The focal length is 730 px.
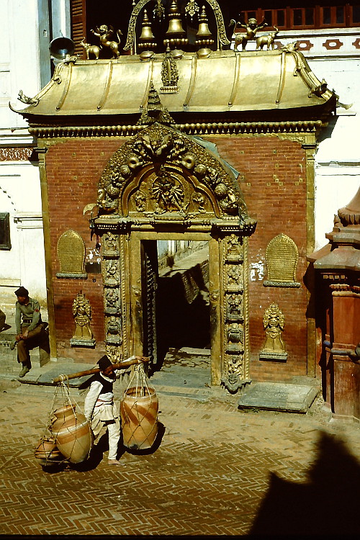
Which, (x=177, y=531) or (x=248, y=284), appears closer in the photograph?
(x=177, y=531)

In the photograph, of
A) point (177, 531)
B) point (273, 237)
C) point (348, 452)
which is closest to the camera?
point (177, 531)

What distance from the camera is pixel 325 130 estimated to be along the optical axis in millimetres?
14719

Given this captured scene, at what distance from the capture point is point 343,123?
49.0 feet

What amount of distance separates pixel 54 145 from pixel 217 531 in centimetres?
920

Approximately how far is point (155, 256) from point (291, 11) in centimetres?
678

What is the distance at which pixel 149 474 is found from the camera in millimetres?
11945

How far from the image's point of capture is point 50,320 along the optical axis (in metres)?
16.7

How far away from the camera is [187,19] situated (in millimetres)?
19953

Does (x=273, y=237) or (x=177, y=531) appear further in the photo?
(x=273, y=237)

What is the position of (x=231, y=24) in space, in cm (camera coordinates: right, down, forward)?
(111, -531, 1583)

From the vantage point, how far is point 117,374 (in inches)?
580

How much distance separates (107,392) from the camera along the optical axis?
12.0 m

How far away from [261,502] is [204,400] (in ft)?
13.9

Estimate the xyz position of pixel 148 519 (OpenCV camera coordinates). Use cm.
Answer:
(-45, 358, 1052)

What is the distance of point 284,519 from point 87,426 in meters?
3.47

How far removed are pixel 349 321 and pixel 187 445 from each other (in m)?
3.71

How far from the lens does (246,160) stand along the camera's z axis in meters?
14.8

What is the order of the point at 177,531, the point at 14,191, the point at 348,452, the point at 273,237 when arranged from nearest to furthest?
the point at 177,531
the point at 348,452
the point at 273,237
the point at 14,191

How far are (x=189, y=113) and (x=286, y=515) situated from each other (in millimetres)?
8061

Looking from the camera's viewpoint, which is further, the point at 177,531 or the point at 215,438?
the point at 215,438

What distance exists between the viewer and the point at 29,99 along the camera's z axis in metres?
15.9

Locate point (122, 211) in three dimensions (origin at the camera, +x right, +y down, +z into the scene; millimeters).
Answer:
(-1213, -1244, 15523)
